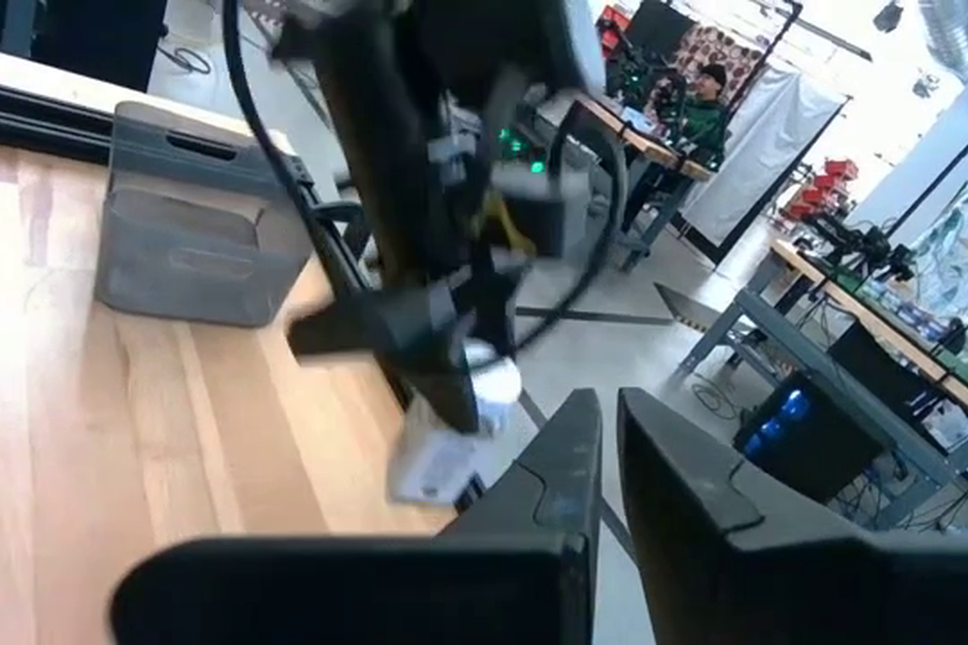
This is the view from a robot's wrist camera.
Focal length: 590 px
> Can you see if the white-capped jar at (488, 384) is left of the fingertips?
yep
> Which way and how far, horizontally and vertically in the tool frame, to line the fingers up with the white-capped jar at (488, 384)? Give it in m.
The in-plane displacement from the gripper axis to the white-capped jar at (488, 384) amounts to 0.042 meters left and 0.092 meters down.
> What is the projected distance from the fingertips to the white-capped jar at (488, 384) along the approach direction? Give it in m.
Depth-wise, along the approach, the white-capped jar at (488, 384) lies in front of the fingers by 0.198 meters.
